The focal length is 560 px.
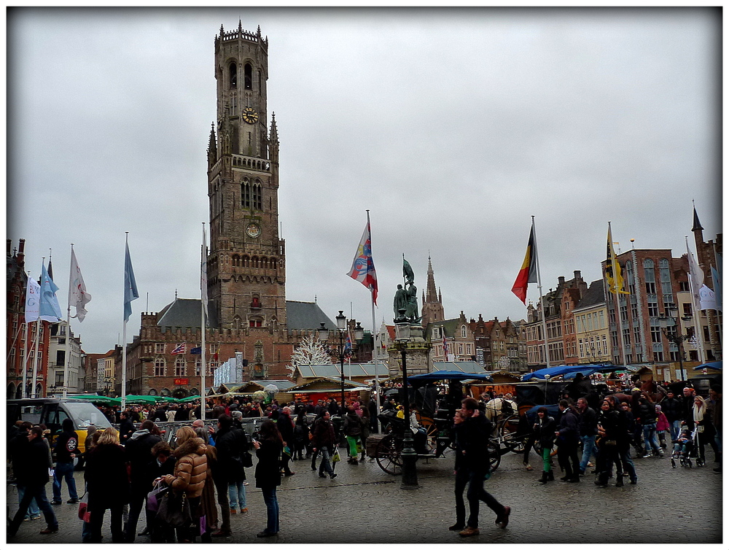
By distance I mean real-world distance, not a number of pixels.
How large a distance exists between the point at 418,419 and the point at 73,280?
15735mm

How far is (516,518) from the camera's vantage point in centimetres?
826

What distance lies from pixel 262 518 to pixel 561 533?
456cm

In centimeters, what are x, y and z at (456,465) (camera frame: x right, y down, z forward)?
(133, 275, 812)

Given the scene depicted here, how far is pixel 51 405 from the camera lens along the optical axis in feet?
50.5

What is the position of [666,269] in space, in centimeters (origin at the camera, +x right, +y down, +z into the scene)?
(2835, -51, 5291)

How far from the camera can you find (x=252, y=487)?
1229 cm

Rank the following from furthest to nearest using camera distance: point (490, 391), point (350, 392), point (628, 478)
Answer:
point (350, 392), point (490, 391), point (628, 478)

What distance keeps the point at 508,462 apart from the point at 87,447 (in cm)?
964

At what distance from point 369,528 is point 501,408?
9183mm

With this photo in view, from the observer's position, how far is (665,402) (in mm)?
14805

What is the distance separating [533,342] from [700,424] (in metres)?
62.5

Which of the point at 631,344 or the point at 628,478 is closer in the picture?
the point at 628,478

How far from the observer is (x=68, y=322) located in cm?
2322

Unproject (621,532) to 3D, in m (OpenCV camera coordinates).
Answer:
(3.35, 3.35, 7.34)

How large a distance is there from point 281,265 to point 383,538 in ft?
242

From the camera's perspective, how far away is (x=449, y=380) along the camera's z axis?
1667 centimetres

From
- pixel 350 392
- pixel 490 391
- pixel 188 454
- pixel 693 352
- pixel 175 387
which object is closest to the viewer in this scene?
pixel 188 454

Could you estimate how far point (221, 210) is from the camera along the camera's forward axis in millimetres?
79562

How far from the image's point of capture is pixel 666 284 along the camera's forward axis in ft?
173

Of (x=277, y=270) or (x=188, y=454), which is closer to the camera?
(x=188, y=454)

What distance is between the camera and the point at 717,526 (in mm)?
7258

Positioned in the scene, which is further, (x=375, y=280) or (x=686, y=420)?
(x=375, y=280)
